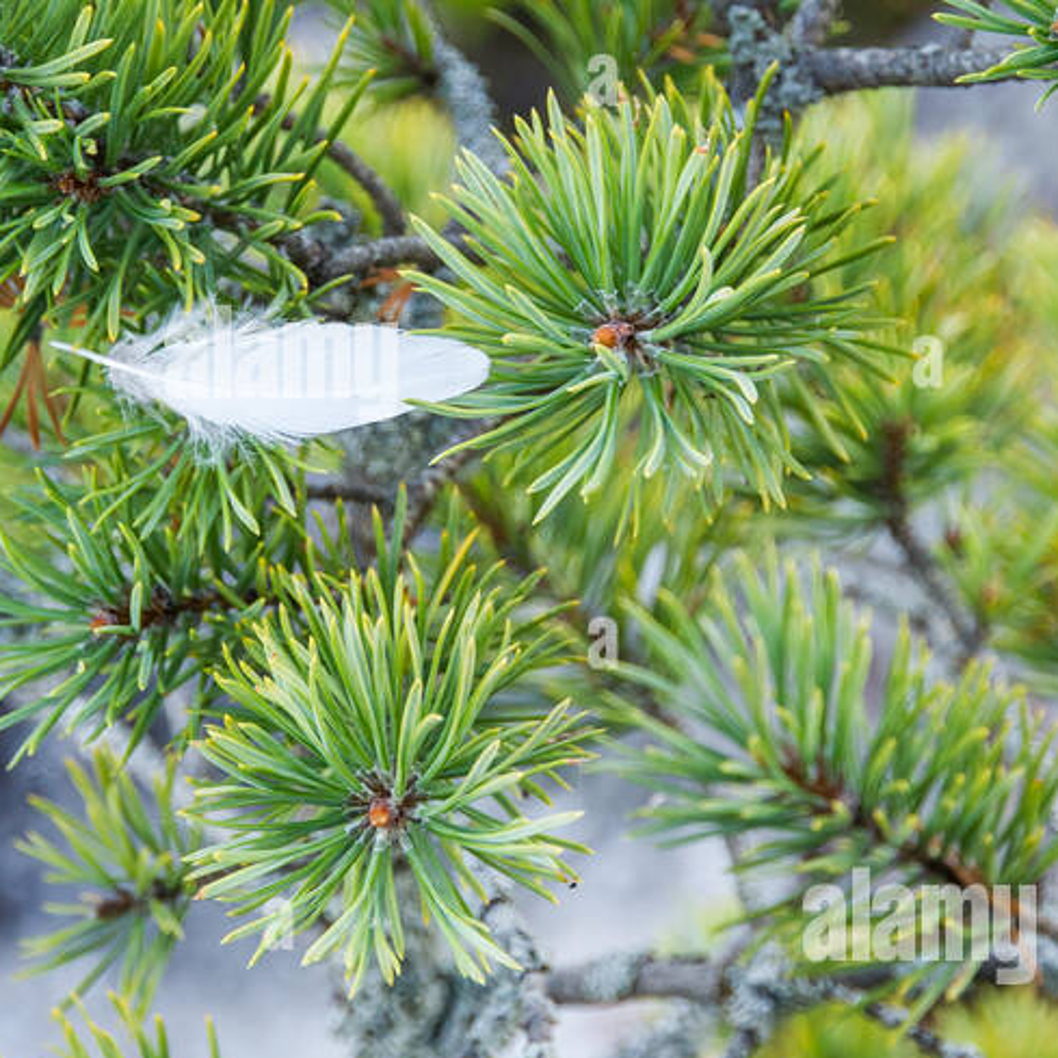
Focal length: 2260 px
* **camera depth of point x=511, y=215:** 37.1 cm.
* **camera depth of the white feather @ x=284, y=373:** 40.3 cm.
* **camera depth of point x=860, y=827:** 48.9 cm.
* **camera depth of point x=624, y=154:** 36.5 cm.
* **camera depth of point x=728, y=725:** 49.7 cm.
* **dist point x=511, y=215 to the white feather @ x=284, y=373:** 5.5 cm.
